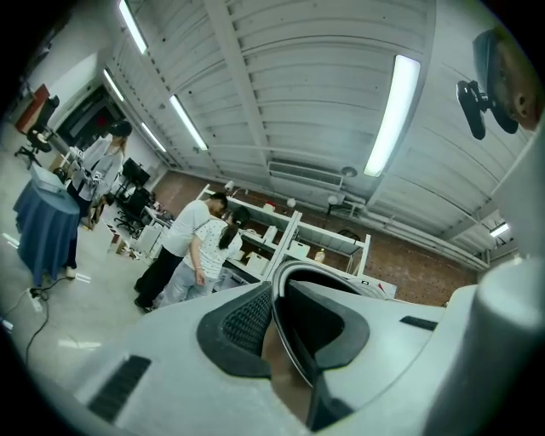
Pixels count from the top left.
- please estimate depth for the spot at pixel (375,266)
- 1.78 m
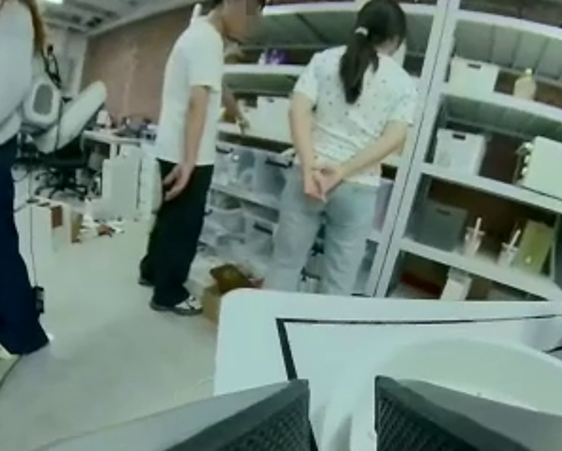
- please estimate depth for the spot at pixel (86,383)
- 0.98 m
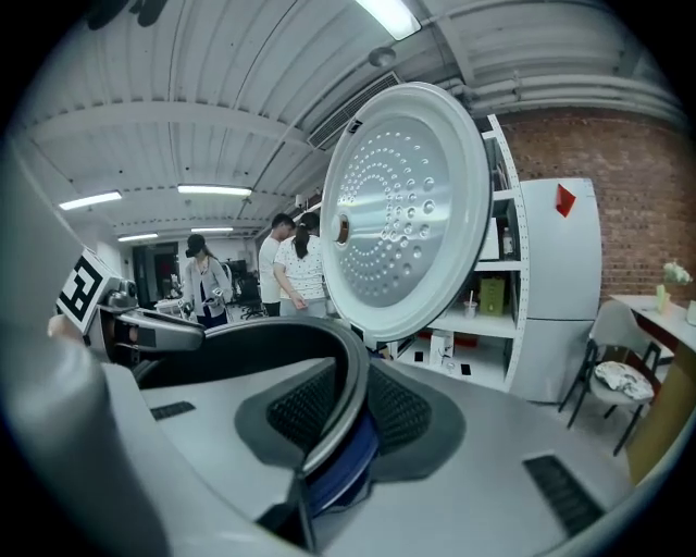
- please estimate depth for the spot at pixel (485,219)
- 0.07 m
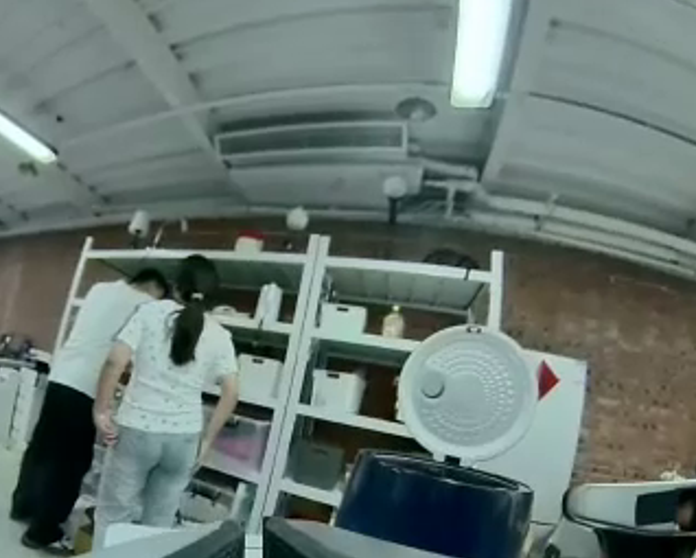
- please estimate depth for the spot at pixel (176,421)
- 1.06 m
